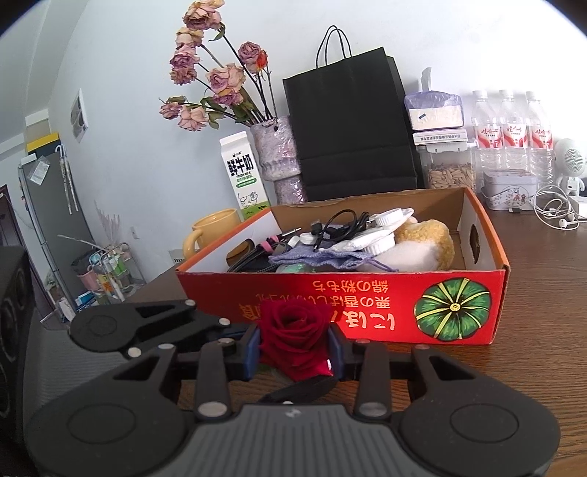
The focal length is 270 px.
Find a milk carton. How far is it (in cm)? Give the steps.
Pixel: (244, 173)
Edges: (229, 179), (258, 170)
Span in the image = sqrt((258 - 229)^2 + (179 - 170)^2) = 30 px
Real span: about 7.2 cm
Depth = focal length * real span / span in the image = 270 * 7.2 / 30 = 64.8 cm
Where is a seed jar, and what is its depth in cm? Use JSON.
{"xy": [449, 173], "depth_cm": 42.1}
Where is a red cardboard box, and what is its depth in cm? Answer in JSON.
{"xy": [367, 305], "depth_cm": 20.1}
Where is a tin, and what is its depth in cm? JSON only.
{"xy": [510, 191], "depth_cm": 35.4}
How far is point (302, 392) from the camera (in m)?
0.139
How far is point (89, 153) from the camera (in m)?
1.436
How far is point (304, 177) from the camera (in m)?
0.607
